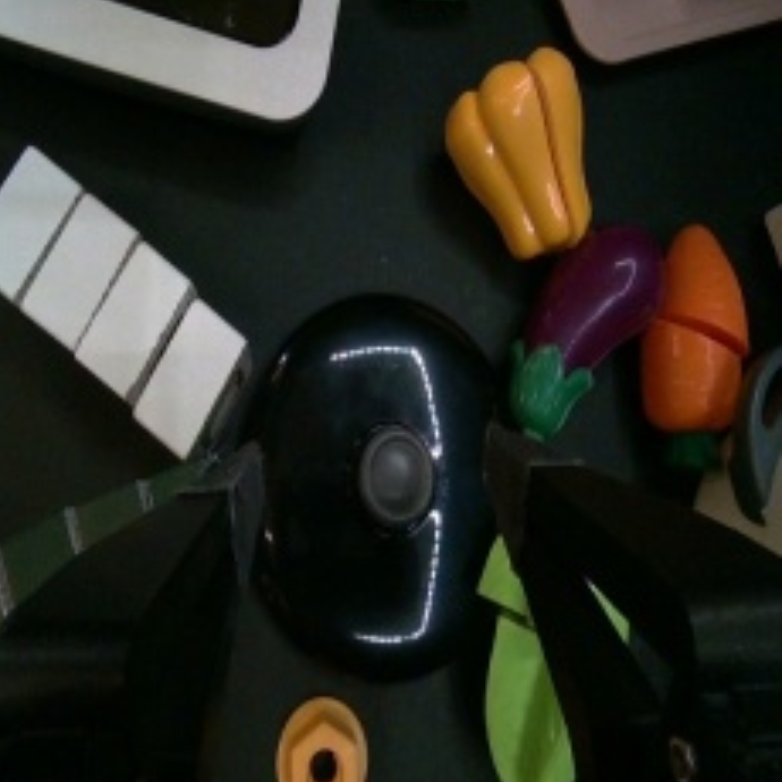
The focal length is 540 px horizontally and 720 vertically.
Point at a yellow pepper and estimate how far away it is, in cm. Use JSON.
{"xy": [515, 141], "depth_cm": 22.9}
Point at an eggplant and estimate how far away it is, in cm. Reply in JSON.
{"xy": [603, 294], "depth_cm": 22.0}
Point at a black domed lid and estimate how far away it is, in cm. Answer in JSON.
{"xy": [372, 419], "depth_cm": 21.8}
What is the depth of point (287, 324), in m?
0.235
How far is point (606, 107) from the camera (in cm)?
27.7
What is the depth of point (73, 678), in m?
0.070
